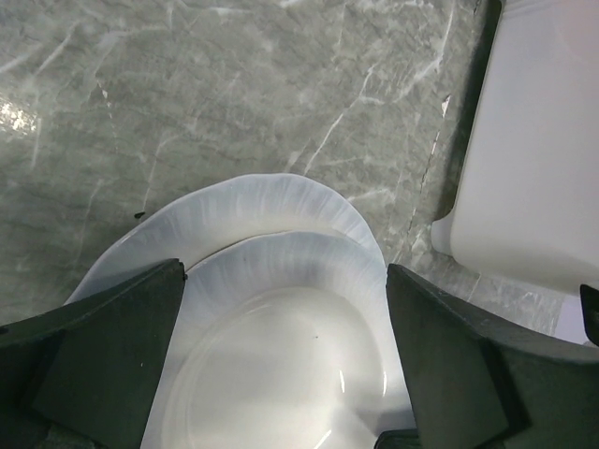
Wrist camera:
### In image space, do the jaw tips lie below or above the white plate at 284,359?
above

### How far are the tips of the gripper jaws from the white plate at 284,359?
0.103 m

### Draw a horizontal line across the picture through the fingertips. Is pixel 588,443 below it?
yes

